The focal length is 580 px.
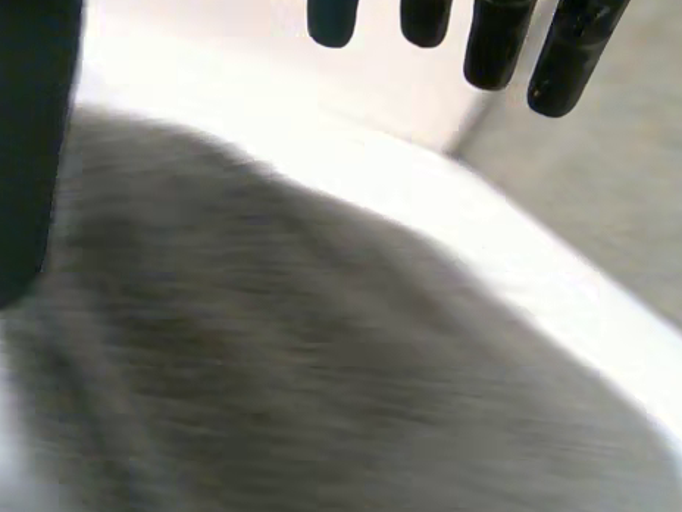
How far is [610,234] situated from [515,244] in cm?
16.7

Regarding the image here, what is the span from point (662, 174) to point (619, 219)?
6.9cm

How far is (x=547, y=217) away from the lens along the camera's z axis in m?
0.784

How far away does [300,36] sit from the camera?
658 millimetres

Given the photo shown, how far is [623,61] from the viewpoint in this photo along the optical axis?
2.399ft

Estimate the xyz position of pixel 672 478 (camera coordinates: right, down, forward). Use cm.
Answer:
(18.4, 12.4, 33.1)

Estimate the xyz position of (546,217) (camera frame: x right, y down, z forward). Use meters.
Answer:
(0.273, -0.052, 0.785)

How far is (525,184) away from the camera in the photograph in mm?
817

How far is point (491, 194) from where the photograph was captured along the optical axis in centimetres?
79.8

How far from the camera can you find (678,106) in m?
0.675

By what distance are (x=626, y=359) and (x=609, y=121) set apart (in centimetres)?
38.4

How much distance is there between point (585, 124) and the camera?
76.0 cm

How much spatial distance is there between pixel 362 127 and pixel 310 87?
0.099 meters

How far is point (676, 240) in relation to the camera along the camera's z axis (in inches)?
25.94

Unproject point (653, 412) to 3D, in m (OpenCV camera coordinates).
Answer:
(0.209, 0.105, 0.398)

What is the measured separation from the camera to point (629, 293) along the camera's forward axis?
0.683m
